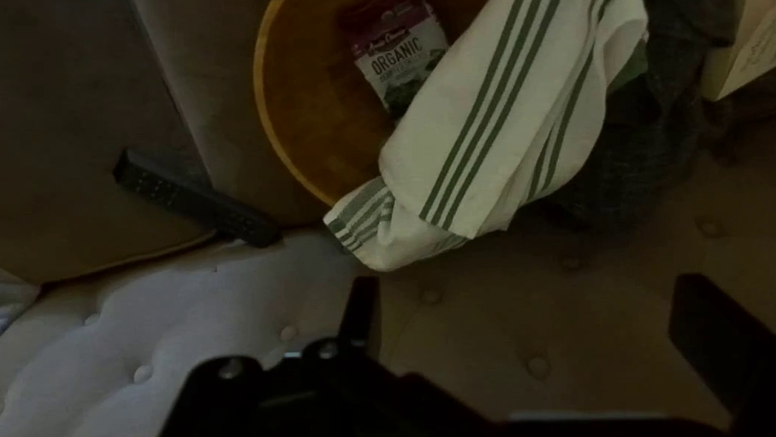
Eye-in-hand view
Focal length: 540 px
[request] If you faced the camera, which of your ears, right or left, would be nearer to the remote?
[reply] right
[request] To put the remote dead centre, is aiming the camera a bit more to the right the correct fix?
[reply] no
